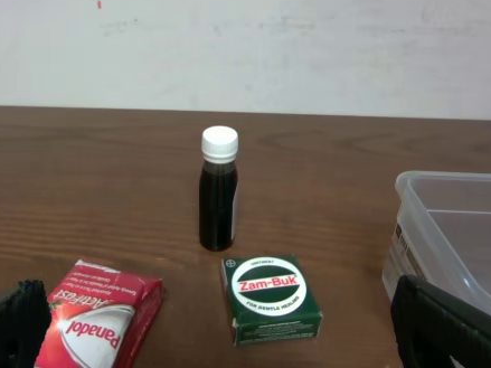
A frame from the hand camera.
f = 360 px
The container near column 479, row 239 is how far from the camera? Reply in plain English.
The container near column 479, row 239 sits about 30.0 centimeters away.
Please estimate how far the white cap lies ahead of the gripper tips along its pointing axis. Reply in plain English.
20.1 centimeters forward.
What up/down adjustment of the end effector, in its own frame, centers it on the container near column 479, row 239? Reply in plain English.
Move 11.4 centimeters down.
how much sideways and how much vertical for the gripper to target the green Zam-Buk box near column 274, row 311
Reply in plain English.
4.5 centimeters right and 13.3 centimeters down, roughly.
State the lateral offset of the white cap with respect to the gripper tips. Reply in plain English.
About 0.8 centimeters right.
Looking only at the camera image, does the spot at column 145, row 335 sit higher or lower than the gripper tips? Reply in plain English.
In the camera image, the spot at column 145, row 335 appears lower than the gripper tips.
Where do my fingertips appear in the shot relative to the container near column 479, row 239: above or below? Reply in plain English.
The fingertips appear below the container near column 479, row 239 in the shot.
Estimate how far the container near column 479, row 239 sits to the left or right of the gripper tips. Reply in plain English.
22.3 centimeters right, more or less.
